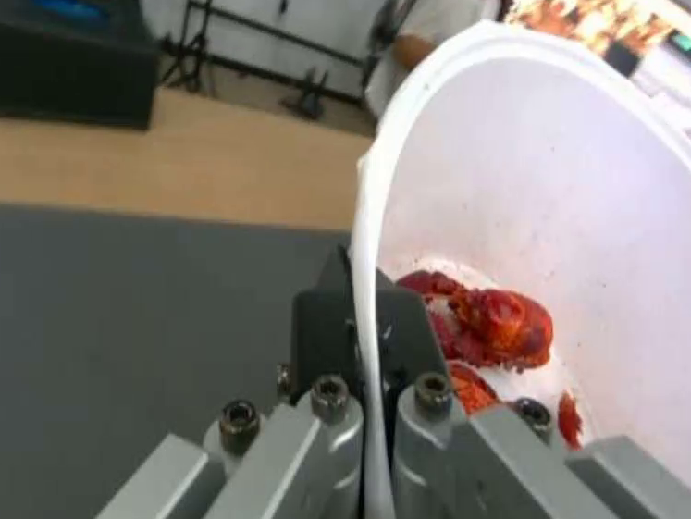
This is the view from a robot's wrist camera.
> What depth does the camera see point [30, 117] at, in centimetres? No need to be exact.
50 cm.
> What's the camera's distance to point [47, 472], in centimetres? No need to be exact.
30 cm.
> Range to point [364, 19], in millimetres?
3529 mm.
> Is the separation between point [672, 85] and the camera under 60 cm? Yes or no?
No.
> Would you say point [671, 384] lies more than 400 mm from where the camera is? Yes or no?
No.
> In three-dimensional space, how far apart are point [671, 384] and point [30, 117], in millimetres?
616 mm.
